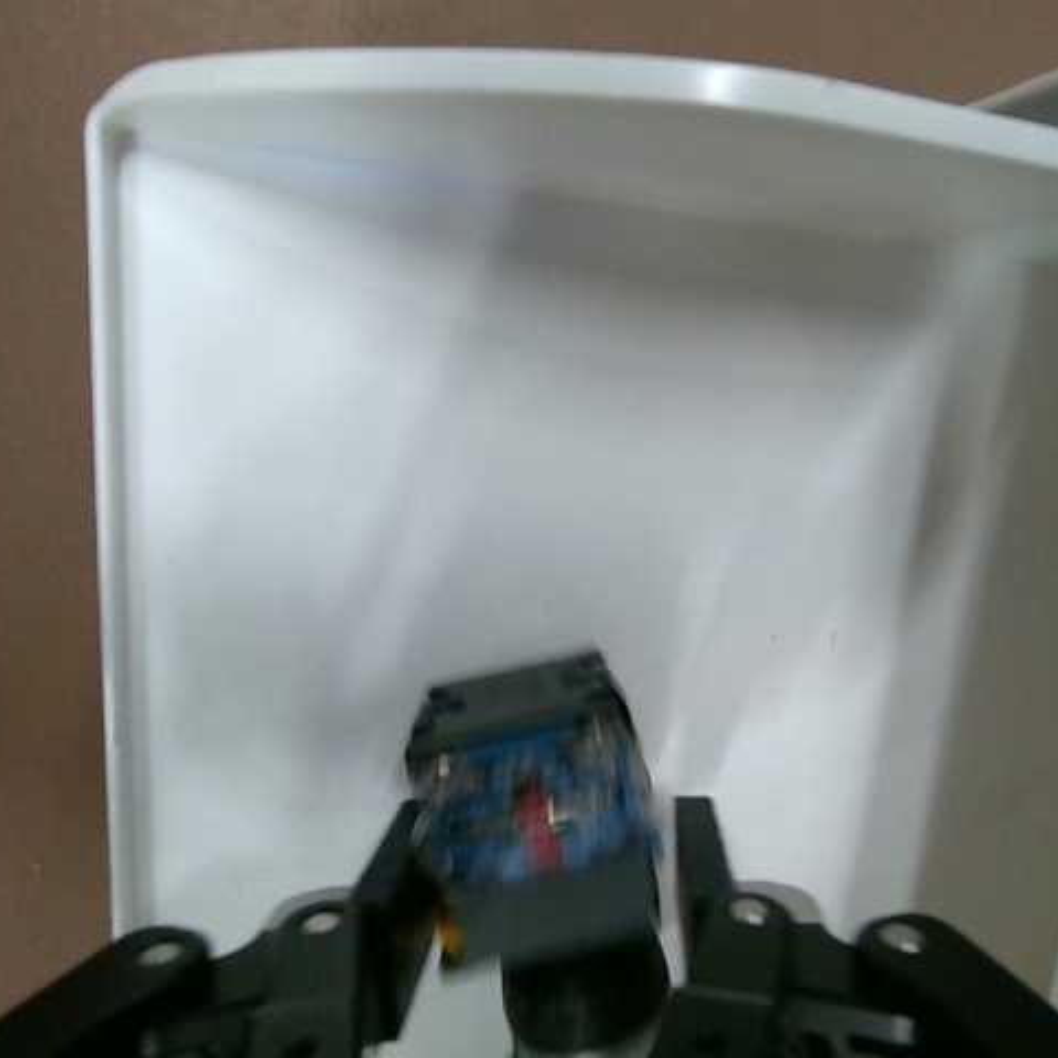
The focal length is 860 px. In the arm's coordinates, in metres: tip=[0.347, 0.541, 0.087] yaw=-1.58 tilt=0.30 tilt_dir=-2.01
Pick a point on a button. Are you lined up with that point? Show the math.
Button: pixel (538, 807)
Going straight down, the gripper lands at: (557, 842)
Offset right in the image ≈ -0.004 m
Offset up in the image ≈ 0.010 m
Image right, in the arm's axes = (cos(yaw), sin(yaw)) = (cos(-1.58), sin(-1.58)) = (-0.009, -1.000)
Image up, in the arm's axes = (-sin(yaw), cos(yaw)) = (1.000, -0.009)
Move = offset right × image right + offset up × image up = -0.004 × (-0.009, -1.000) + 0.010 × (1.000, -0.009) = (0.010, 0.004) m
Goal = tip + move = (0.347, 0.541) + (0.010, 0.004) = (0.357, 0.545) m
Length of the move = √(0.010² + 0.004²) = 0.011 m
Lined up (within 0.02 m)? 0.011 < 0.02, so yes
